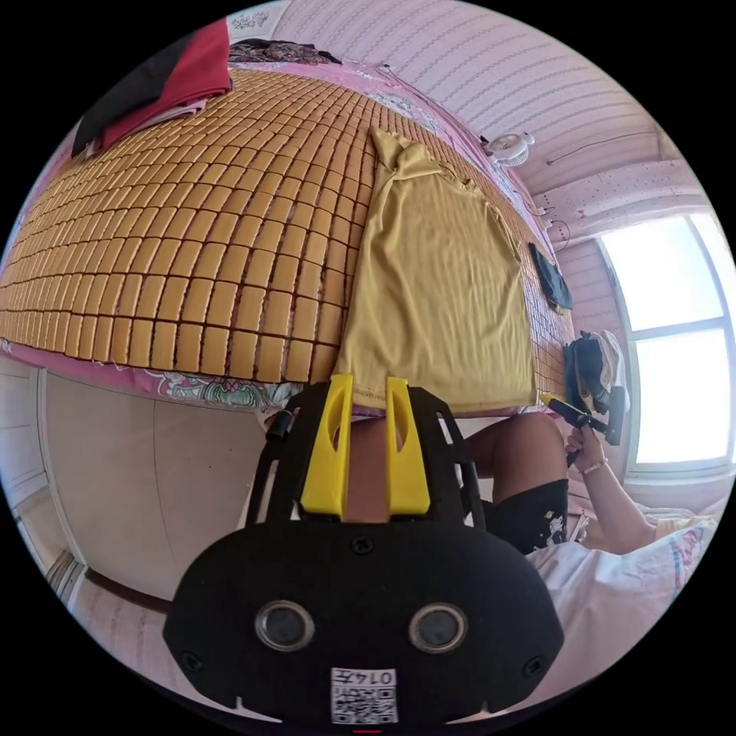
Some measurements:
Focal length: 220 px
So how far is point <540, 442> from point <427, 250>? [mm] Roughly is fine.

529 mm

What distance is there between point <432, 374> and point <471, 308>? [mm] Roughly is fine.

165 mm

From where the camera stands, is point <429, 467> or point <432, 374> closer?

point <429, 467>

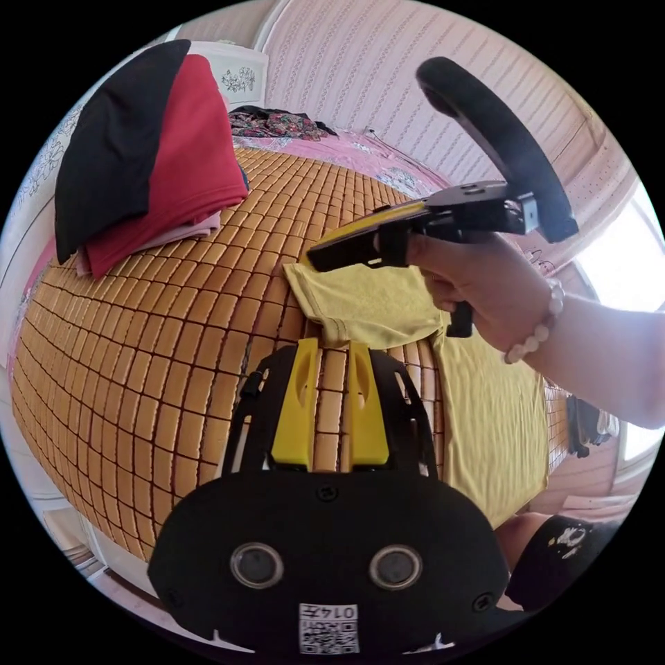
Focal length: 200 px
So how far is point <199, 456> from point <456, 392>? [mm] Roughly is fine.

434 mm

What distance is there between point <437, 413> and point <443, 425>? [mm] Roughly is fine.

26 mm

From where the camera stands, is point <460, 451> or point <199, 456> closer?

point <199, 456>

